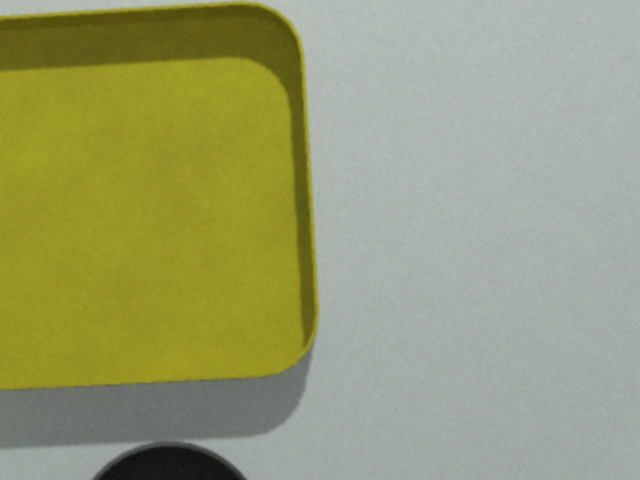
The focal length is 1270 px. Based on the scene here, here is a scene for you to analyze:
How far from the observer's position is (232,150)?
868 mm

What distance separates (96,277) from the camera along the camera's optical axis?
2.807 feet

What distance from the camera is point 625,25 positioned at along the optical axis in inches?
34.93

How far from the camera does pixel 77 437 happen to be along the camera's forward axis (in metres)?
0.84

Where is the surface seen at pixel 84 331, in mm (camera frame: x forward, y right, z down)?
(851, -159, 62)

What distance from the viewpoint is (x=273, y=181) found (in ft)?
2.84

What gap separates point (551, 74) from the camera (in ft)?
2.89

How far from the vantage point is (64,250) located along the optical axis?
0.86 metres

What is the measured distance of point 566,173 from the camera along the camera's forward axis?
0.87 m

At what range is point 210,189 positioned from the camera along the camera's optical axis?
2.837 ft
